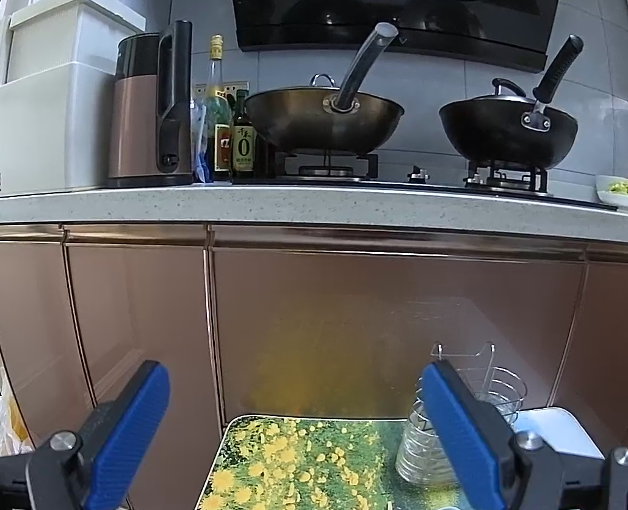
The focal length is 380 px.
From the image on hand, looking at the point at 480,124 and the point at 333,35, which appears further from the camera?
the point at 333,35

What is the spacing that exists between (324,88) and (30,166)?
0.52 m

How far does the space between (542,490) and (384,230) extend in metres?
0.43

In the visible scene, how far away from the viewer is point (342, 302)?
0.51m

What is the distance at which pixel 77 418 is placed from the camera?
1.951ft

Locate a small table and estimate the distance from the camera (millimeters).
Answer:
(277,467), 444 millimeters

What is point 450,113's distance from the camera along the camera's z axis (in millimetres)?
700

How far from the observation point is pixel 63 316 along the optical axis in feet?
1.78

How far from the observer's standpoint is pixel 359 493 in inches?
15.64

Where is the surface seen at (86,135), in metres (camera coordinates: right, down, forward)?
(-0.368, -0.197, 0.508)

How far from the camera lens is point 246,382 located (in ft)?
1.79

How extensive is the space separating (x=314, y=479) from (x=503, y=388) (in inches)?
13.21

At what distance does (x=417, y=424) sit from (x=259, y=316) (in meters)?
0.26

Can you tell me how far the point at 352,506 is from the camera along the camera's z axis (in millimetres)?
377

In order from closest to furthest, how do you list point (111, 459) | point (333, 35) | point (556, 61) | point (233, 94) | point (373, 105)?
point (111, 459) → point (556, 61) → point (373, 105) → point (333, 35) → point (233, 94)

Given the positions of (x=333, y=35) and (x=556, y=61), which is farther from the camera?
(x=333, y=35)

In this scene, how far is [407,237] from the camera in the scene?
48.0 centimetres

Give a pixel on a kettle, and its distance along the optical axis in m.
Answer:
(152, 119), 0.513 m

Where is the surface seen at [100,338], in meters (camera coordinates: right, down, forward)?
(-0.357, 0.139, 0.545)
